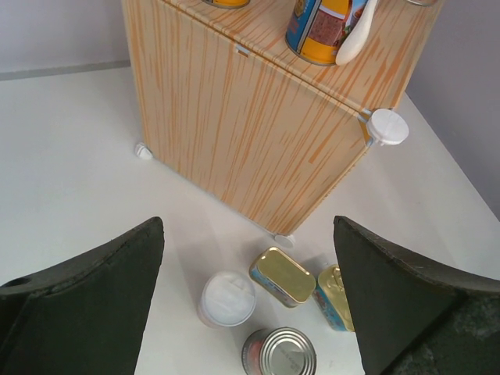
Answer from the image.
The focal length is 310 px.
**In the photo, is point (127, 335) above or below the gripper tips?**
Below

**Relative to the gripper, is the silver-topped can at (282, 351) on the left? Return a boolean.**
False

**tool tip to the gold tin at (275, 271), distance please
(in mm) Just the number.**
339

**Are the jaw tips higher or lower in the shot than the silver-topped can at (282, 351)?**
Higher

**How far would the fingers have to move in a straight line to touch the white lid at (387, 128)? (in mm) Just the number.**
180

